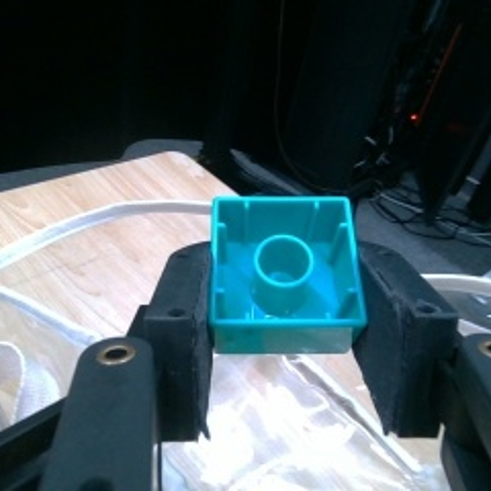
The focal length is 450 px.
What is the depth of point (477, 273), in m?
1.73
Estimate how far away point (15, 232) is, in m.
0.47
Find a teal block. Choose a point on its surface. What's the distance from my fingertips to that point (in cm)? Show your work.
Where the fingertips would meet: pixel (280, 279), depth ≈ 11.2 cm
Teal block: pixel (285, 291), depth ≈ 9.2 cm
Ahead = object depth - fingertip depth = 9.2 - 11.2 = -2.0 cm
Right of the fingertips ≈ -0.1 cm
Down from the fingertips ≈ 0.1 cm
Total distance = √(ahead² + right² + down²) = √((-2.0)² + (-0.1)² + 0.1²) = 2.0 cm
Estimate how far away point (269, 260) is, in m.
0.10
